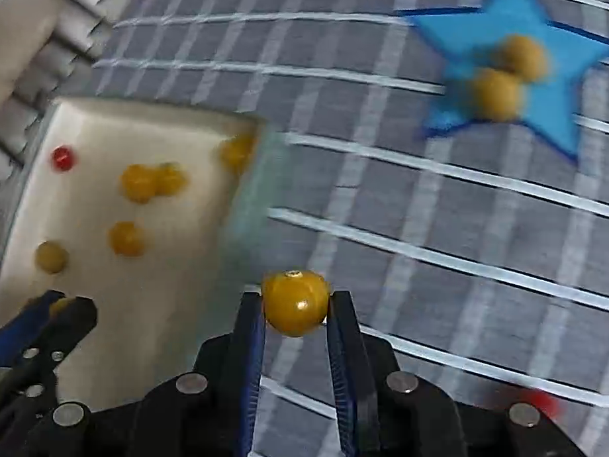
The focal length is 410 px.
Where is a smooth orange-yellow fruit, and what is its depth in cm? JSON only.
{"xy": [294, 296], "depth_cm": 11.1}
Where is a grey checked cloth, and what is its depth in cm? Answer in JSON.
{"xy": [595, 252], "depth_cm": 14.7}
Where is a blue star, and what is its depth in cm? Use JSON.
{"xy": [463, 36], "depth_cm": 20.0}
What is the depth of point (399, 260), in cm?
18.4
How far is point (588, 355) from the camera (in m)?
0.137
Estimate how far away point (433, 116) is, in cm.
19.6
